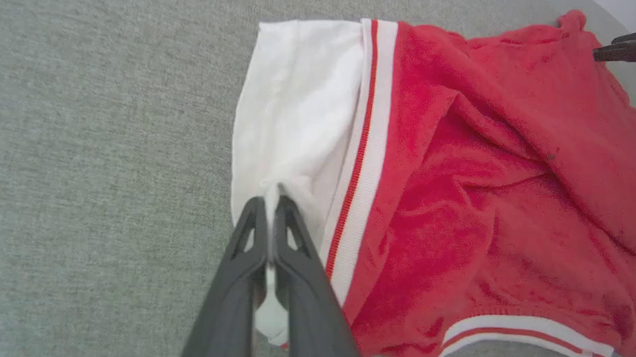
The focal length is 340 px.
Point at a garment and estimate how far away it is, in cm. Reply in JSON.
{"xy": [499, 194], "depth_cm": 18.1}
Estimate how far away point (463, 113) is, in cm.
17.1
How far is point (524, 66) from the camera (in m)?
0.229
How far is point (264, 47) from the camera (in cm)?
15.5
